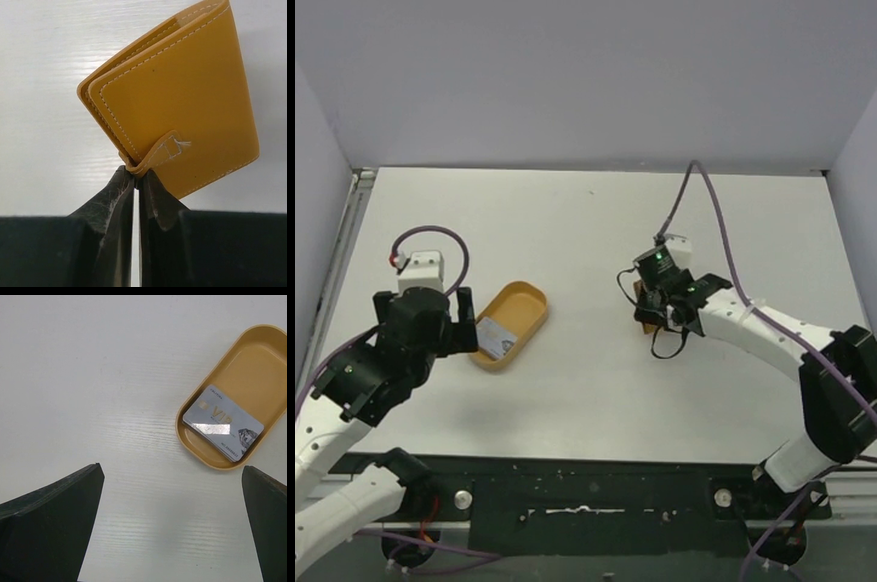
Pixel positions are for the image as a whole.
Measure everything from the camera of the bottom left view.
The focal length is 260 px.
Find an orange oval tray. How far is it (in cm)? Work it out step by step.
Pixel: (277, 354)
Endpoints: (212, 370), (275, 423)
Span in pixels = √((275 - 212)² + (423 - 370)²) = 82 px
Real span ≈ 10.7 cm
Distance = focal length × real span / span in pixels = 260 × 10.7 / 82 = 33.9 cm
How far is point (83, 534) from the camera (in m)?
0.121
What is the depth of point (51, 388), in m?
0.357
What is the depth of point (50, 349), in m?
0.362
